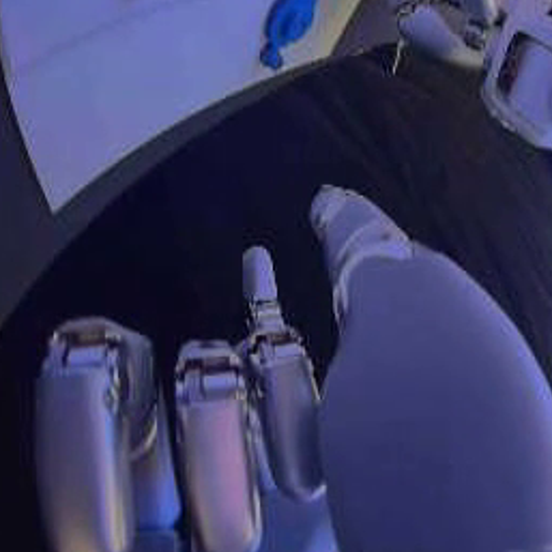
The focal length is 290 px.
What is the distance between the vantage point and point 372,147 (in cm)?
106.2

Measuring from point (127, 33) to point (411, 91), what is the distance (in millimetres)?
1516

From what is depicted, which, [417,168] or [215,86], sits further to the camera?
[417,168]

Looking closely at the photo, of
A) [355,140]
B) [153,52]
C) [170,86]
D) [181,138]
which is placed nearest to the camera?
[153,52]

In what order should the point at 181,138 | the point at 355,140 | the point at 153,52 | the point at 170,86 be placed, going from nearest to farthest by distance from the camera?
the point at 153,52
the point at 170,86
the point at 181,138
the point at 355,140

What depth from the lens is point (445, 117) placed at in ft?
4.374

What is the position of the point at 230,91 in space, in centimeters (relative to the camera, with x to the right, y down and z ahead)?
(-5.5, -16.2, 30.2)

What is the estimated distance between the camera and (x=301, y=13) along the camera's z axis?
0.828 feet

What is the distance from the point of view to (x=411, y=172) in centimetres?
109.9

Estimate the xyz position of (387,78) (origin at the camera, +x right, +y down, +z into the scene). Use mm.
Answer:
(510, -796, 1248)

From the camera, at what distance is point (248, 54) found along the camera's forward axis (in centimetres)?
27.2

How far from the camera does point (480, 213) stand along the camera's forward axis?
120.0 centimetres

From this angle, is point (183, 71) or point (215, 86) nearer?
point (183, 71)

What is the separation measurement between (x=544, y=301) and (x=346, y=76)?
60.50 inches

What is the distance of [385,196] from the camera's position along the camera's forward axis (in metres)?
1.013

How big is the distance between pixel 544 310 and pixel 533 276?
0.615 ft

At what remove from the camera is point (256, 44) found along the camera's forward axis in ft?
0.881

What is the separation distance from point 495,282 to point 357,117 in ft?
2.910

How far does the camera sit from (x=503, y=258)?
118.1 cm

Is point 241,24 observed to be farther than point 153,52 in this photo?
Yes

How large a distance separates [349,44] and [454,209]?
98.1 centimetres

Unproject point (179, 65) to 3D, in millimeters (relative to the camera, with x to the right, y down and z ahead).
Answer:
(-83, -136, 214)

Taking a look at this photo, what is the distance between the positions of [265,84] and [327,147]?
68.1 centimetres
